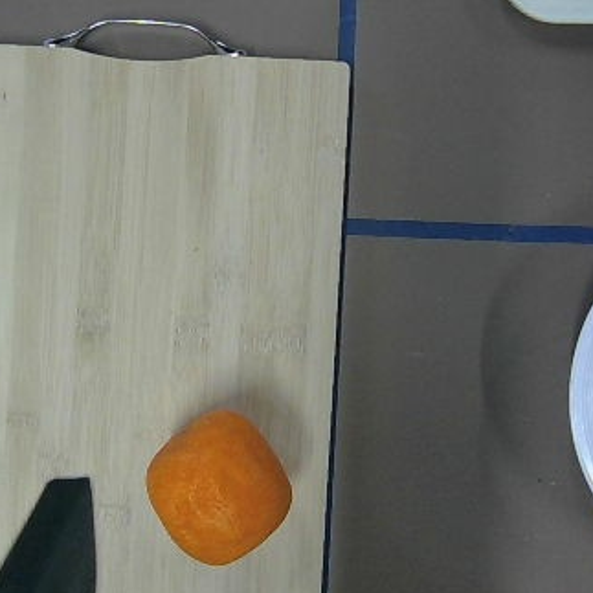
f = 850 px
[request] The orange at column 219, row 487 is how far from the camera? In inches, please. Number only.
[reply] 16.7
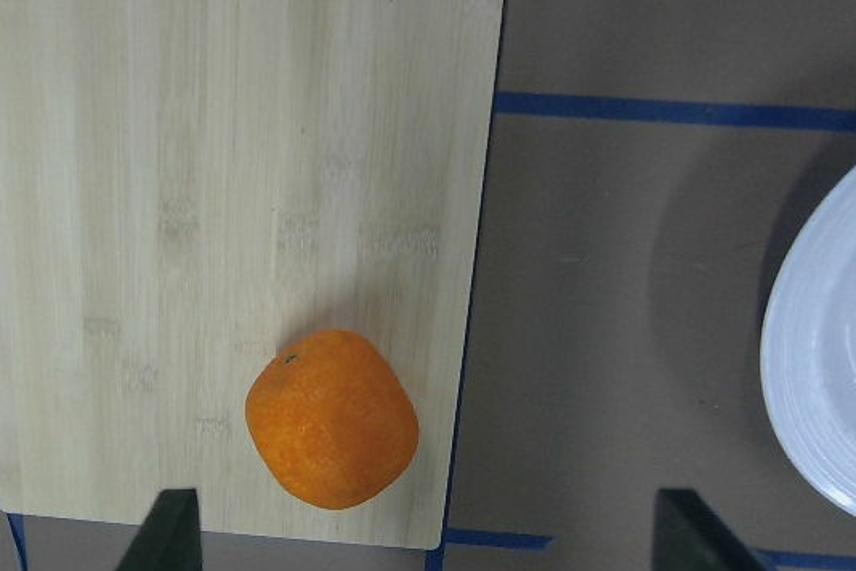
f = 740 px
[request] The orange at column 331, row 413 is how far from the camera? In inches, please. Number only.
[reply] 11.9
